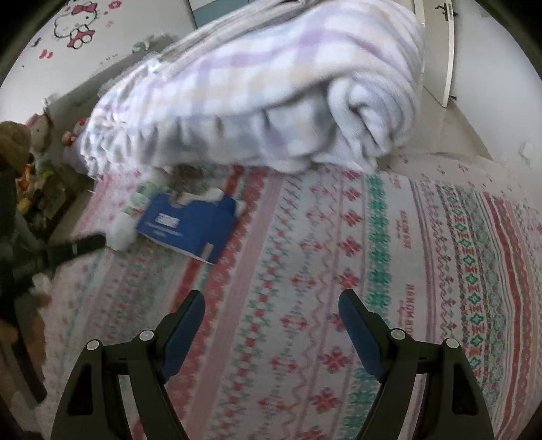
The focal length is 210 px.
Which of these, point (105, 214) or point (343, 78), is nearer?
point (343, 78)

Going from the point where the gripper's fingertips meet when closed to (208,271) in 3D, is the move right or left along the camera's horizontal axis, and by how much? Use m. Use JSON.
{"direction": "left", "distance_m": 0.053}

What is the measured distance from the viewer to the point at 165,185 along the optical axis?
8.38 inches

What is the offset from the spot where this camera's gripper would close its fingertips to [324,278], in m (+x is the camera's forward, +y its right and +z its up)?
(0.013, 0.035, 0.008)

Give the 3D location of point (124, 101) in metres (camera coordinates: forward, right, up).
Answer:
(0.264, -0.290, 0.268)

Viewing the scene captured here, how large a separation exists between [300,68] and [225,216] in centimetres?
13.0

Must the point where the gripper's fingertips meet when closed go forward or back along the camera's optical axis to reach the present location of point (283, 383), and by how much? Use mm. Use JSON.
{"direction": "back", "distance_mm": 22}

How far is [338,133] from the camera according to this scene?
0.15 metres

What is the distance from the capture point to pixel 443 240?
0.443ft

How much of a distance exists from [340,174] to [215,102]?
13.7 cm

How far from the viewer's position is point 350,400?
0.09 meters

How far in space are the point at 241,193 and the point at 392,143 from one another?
0.15 m

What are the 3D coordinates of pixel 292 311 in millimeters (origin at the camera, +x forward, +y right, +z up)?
(134, 13, -49)

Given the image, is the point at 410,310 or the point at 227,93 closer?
the point at 410,310

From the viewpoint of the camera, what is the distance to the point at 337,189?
0.18m

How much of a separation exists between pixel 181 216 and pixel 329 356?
16.2 cm

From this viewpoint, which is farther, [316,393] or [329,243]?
[329,243]

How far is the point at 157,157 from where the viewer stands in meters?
0.19

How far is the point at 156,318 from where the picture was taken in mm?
146

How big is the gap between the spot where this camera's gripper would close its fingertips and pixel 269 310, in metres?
0.02

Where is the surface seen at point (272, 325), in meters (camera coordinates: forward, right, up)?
(0.131, 0.000, -0.058)

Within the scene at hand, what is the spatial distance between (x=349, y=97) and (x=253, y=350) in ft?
0.55

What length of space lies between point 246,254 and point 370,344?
0.384 feet

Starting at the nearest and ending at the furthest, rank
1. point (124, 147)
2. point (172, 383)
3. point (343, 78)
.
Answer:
point (343, 78)
point (172, 383)
point (124, 147)

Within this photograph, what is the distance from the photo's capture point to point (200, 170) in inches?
9.40

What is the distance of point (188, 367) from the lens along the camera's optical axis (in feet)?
0.40

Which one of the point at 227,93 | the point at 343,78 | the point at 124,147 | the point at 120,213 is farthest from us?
the point at 124,147
